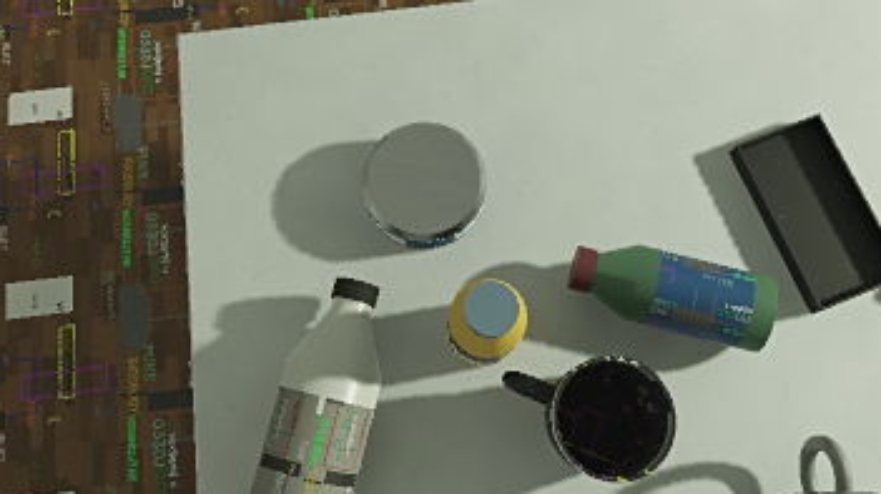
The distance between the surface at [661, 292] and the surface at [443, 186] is 6 inches.
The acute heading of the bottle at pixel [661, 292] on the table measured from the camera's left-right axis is 15 degrees.
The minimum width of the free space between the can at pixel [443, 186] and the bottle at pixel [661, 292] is 3 inches.
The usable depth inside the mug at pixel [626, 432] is 3 inches.
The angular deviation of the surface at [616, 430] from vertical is 89 degrees.
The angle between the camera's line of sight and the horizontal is 78 degrees.
